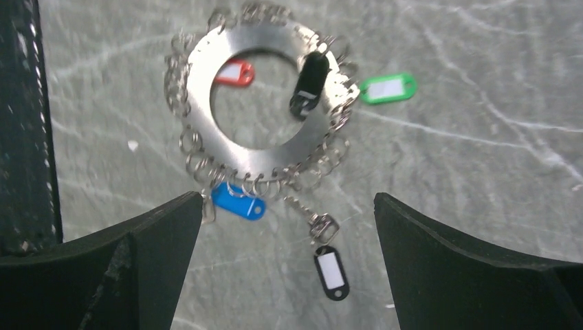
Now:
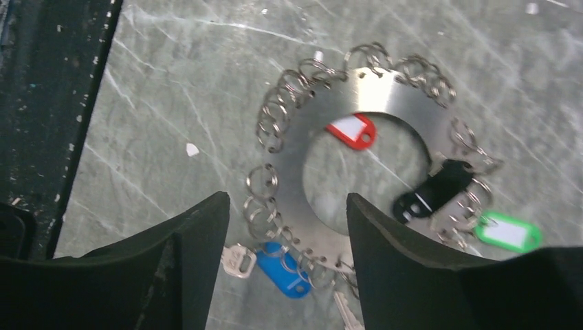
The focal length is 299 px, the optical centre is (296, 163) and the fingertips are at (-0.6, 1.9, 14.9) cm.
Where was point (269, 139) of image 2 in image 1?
[180, 109]
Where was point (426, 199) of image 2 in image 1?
[308, 91]
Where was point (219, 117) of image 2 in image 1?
[141, 112]
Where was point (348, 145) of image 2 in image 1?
[238, 86]
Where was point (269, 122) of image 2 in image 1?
[173, 95]
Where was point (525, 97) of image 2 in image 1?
out of view
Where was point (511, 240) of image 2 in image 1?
[393, 92]
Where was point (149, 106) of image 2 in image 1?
[91, 129]
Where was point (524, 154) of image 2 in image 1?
[366, 29]
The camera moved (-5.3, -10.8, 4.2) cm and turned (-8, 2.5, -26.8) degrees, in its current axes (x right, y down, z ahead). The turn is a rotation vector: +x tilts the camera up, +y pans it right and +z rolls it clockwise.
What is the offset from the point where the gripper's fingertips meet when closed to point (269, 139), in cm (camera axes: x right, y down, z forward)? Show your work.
Same point in image 1: (180, 109)
Lens distortion: small
Without the rotation = (180, 109) rotated by (8, -2.5, 26.8) degrees = (209, 11)
Parallax in y = 11 - 139 = -128 px
Pixels from centre = 11 - 163 = -152 px
Depth = (focal length * move down - pixels from centre * move ahead) / parallax = (299 * (-10.8) - (-152) * 4.2) / (-128) = (-3229.2 - (-638.4)) / (-128) = -2590.8 / (-128) = 20.2 cm
Right of the camera = (x - centre x) * depth / focal length = (269 - 296) * 20.2 / 299 = -1.8 cm
Down from the camera = (y - centre y) * depth / focal length = (139 - 163) * 20.2 / 299 = -1.6 cm
From the fingertips = (right, down, depth) - fingertips = (-1.8, -1.6, 20.2) - (-0.6, 1.9, 14.9) = (-1.2, -3.5, 5.3) cm
Between the fingers? no
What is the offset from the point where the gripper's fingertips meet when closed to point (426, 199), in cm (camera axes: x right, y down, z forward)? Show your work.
Same point in image 1: (308, 91)
Lens distortion: small
Without the rotation = (308, 91) rotated by (8, -2.5, 26.8) degrees = (338, 58)
Parallax in y = 58 - 199 = -141 px
Pixels from centre = 58 - 163 = -105 px
Depth = (focal length * move down - pixels from centre * move ahead) / parallax = (299 * (-10.8) - (-105) * 4.2) / (-141) = (-3229.2 - (-441)) / (-141) = -2788.2 / (-141) = 19.8 cm
Right of the camera = (x - centre x) * depth / focal length = (426 - 296) * 19.8 / 299 = 8.6 cm
Down from the camera = (y - centre y) * depth / focal length = (199 - 163) * 19.8 / 299 = 2.4 cm
From the fingertips = (right, down, depth) - fingertips = (8.6, 2.4, 19.8) - (-0.6, 1.9, 14.9) = (9.2, 0.5, 4.9) cm
Between the fingers? no
